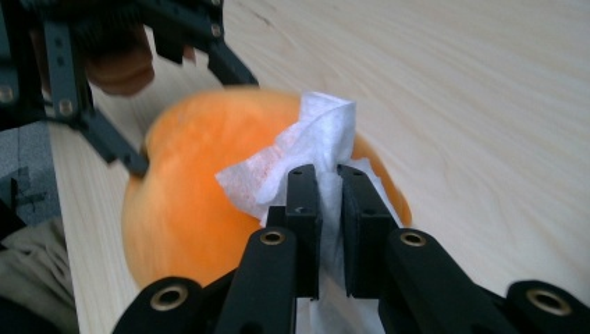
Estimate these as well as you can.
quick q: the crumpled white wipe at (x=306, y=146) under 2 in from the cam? no
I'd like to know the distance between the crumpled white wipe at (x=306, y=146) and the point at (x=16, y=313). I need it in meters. 0.300 m
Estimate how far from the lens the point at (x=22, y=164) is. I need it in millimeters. 1273 mm
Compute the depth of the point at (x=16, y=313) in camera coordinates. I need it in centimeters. 24.7 cm
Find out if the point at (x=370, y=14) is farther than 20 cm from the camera yes
